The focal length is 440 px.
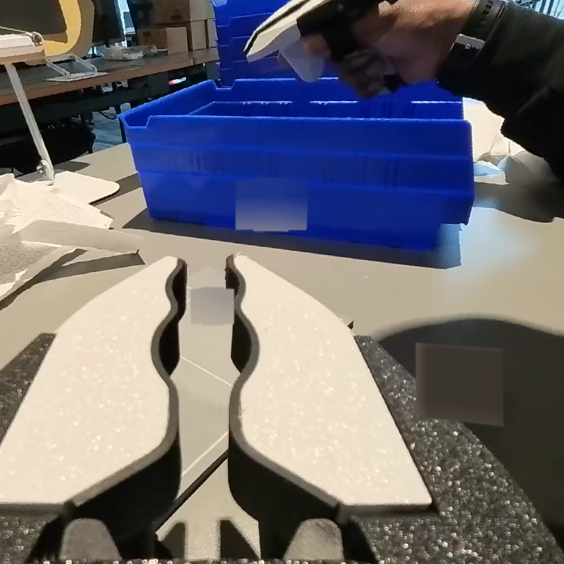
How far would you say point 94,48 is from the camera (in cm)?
268.1

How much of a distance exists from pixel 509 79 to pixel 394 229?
0.179 m

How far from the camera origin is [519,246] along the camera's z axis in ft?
1.302

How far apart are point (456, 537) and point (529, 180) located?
22.05 inches

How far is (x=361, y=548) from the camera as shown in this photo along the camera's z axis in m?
0.061

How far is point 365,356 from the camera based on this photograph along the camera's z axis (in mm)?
92

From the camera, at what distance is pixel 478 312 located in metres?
0.313

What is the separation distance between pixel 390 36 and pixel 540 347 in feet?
0.981

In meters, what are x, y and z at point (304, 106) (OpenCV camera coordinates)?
(0.019, -0.204, 0.537)

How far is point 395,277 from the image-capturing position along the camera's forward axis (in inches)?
13.77

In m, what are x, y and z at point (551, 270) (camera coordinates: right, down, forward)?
(0.191, -0.007, 0.363)

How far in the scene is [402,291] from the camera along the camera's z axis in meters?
0.334

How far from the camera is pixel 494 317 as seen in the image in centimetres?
31.0

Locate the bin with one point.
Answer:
[297, 170]
